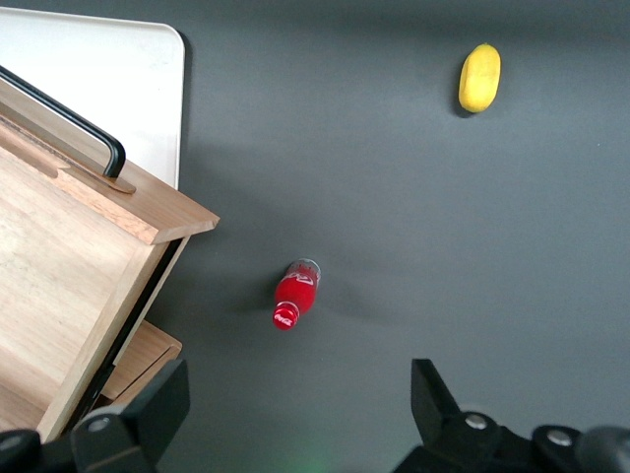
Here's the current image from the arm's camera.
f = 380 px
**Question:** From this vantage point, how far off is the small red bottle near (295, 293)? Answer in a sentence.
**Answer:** That's 0.477 meters.

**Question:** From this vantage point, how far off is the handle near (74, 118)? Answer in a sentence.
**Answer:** That's 0.318 meters.

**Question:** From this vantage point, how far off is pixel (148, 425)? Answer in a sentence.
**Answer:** That's 0.109 meters.

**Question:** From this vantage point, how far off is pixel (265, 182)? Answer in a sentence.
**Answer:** That's 0.594 meters.

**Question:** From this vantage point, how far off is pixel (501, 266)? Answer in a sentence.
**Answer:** That's 0.598 meters.

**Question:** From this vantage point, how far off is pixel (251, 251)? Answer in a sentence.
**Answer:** That's 0.615 meters.

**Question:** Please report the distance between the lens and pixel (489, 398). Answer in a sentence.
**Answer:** It's 0.639 meters away.

